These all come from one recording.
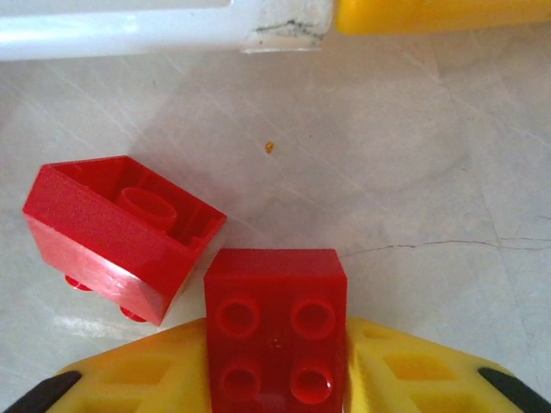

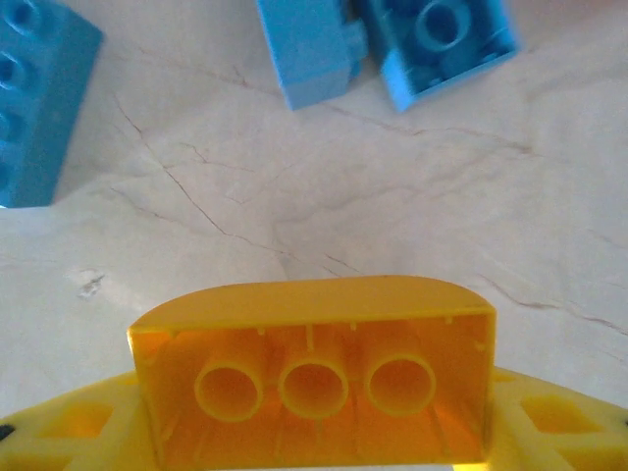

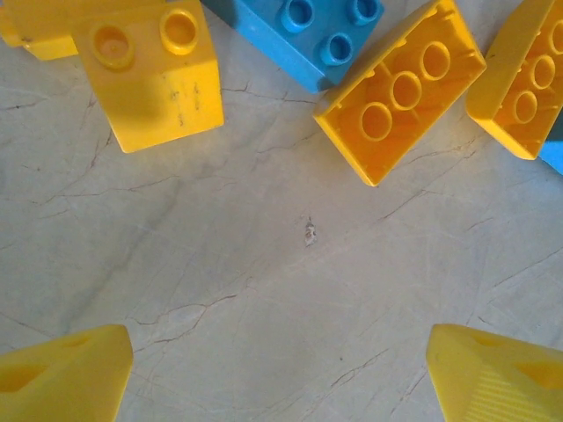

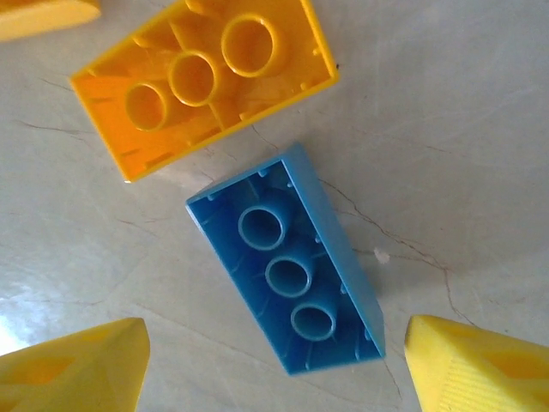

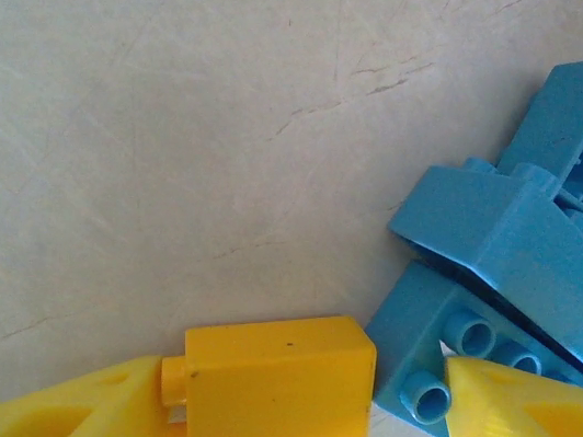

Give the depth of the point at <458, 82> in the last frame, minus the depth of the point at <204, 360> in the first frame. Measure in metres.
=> 0.024 metres
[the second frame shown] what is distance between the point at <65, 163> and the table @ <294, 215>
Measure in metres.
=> 0.083 metres
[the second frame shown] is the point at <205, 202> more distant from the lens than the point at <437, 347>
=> yep
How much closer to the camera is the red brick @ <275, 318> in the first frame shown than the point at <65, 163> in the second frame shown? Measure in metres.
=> 0.060 metres
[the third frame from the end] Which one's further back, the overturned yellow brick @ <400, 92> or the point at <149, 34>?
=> the overturned yellow brick @ <400, 92>
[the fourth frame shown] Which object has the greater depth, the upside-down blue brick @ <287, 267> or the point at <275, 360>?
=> the point at <275, 360>
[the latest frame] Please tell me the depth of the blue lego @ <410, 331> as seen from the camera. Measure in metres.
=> 0.095 metres
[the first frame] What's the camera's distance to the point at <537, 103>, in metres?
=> 0.082 metres
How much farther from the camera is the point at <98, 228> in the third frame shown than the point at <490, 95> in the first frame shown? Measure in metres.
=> 0.031 metres
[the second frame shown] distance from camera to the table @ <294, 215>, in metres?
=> 0.134 metres
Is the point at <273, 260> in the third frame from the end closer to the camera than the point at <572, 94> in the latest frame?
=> nope
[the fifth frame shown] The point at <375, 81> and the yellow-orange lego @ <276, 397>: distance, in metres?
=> 0.070 metres
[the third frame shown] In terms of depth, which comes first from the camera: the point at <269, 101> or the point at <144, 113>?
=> the point at <144, 113>
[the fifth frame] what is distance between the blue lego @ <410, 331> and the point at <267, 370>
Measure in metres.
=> 0.034 metres
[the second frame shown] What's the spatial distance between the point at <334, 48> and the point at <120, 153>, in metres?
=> 0.083 metres
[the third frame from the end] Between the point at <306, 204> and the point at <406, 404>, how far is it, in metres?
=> 0.120 metres
